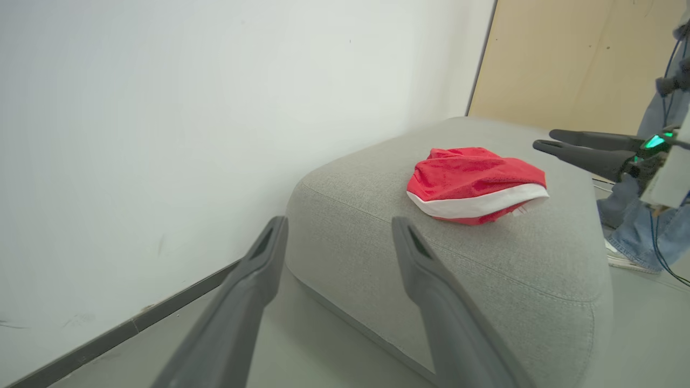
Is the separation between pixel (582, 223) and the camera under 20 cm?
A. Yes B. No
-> B.
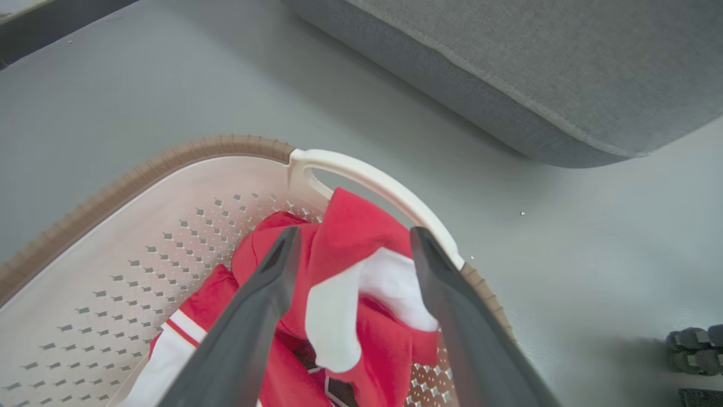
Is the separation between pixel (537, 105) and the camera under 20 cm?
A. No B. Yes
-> A.
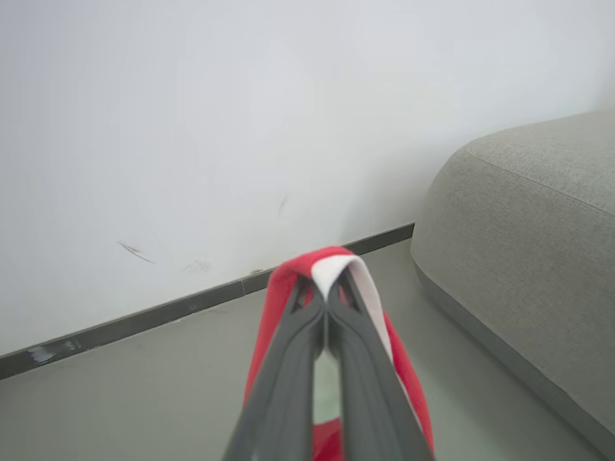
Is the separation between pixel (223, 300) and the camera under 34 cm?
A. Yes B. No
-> B.
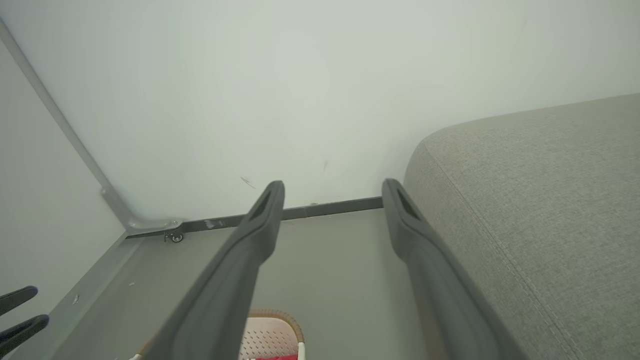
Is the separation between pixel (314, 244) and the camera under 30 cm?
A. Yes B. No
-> B.
